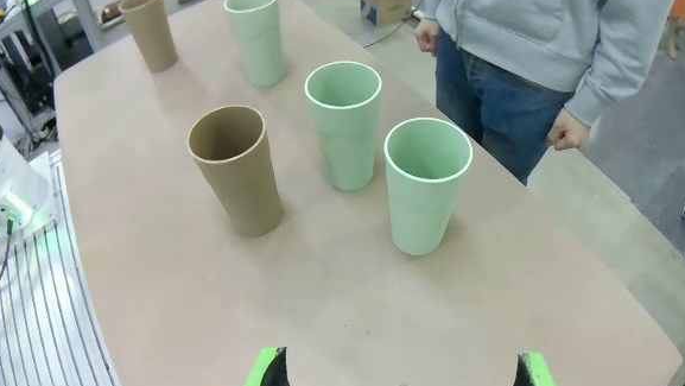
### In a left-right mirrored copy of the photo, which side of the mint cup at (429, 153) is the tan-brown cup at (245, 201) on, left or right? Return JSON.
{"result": "right"}

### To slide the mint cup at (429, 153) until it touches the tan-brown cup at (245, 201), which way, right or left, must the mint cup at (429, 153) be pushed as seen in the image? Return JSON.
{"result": "left"}

